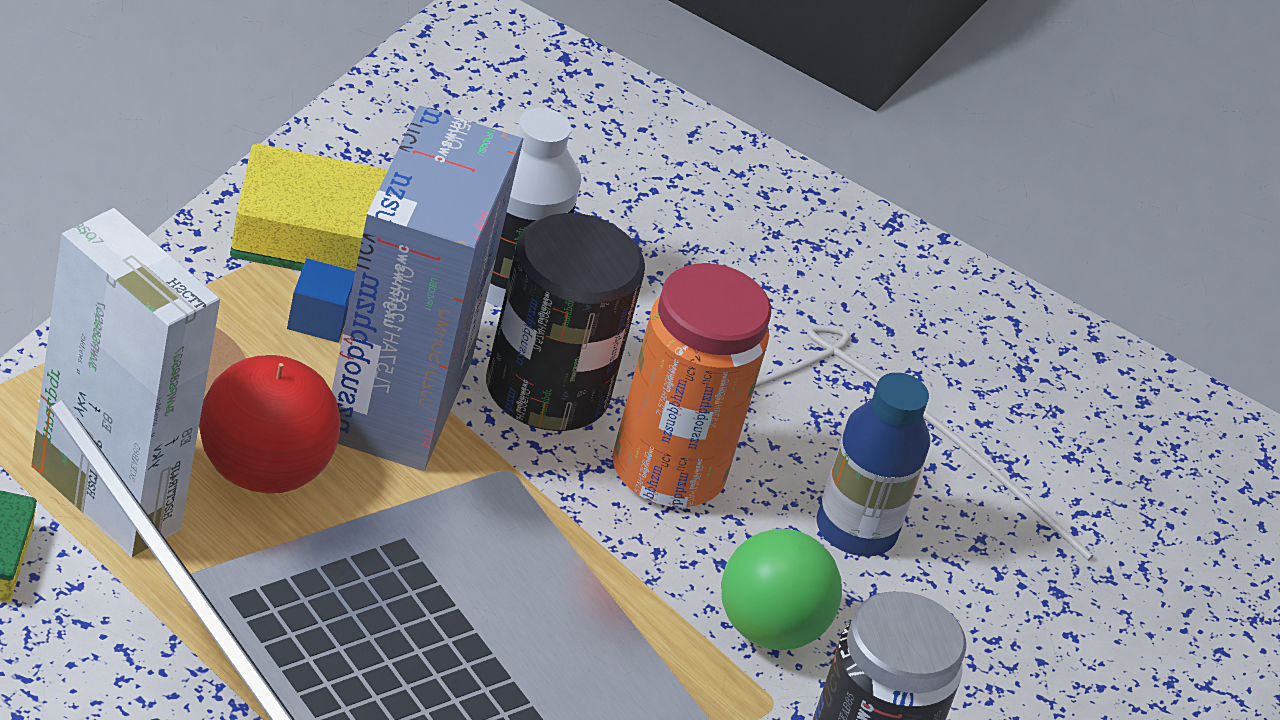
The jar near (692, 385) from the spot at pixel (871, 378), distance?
Looks like 0.21 m.
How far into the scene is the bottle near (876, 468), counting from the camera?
Looks like 2.20 m.
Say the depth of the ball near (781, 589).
Its depth is about 2.14 m.
